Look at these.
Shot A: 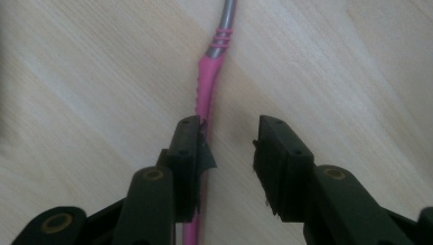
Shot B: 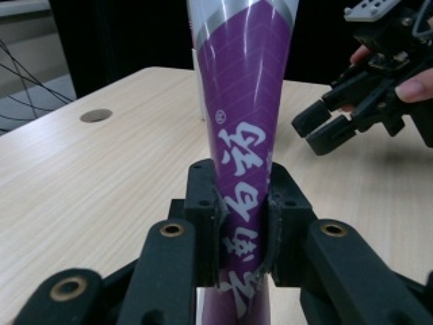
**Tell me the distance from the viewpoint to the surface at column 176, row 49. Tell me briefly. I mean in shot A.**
12.4 cm from the camera.

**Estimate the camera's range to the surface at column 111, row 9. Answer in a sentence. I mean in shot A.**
It's 12.0 cm away.

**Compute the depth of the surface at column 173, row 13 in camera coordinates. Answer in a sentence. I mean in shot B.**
That's 111.3 cm.

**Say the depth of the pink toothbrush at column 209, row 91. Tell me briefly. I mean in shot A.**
12.3 cm.

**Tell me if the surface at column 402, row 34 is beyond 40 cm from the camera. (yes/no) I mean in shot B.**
no

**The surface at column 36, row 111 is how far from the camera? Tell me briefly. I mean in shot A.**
13.5 cm or so.

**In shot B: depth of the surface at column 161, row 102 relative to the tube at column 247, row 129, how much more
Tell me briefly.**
By about 40.9 cm.

